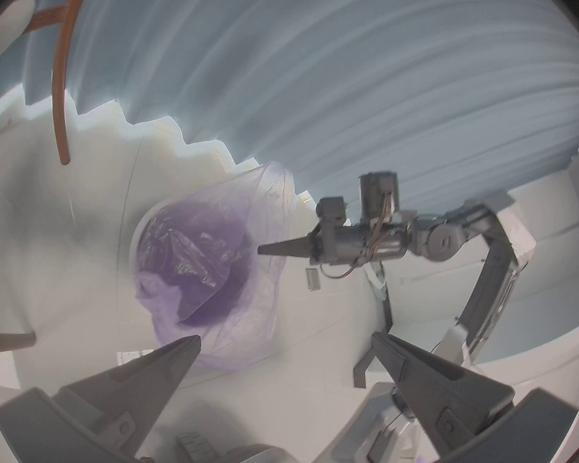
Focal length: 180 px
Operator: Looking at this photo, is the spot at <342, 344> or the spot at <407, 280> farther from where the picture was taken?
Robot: spot at <407, 280>
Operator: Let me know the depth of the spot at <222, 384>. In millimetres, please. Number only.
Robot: 393
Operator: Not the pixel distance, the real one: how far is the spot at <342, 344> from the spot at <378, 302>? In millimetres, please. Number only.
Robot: 1027
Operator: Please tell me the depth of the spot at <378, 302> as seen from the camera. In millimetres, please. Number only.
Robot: 1772
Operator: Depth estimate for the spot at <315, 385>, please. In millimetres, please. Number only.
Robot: 684
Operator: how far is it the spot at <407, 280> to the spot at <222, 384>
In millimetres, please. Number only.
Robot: 2026
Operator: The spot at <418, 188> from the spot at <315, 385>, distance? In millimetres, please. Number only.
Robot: 1307
